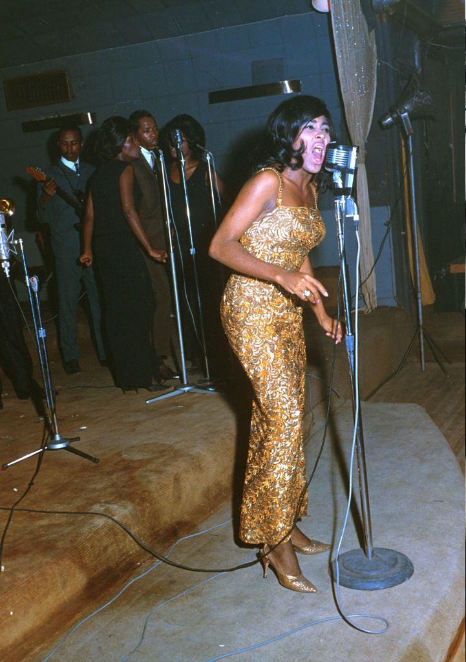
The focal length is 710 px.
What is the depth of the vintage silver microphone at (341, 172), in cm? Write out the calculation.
Opposite edges: (343, 144), (336, 195)
Real size across the view ≈ 15.6 cm
Size in the image = √((343 - 336)² + (195 - 144)²) = 51 px
Distance from the camera = focal length × real size / size in the image = 710 × 15.6 / 51 = 217.2 cm
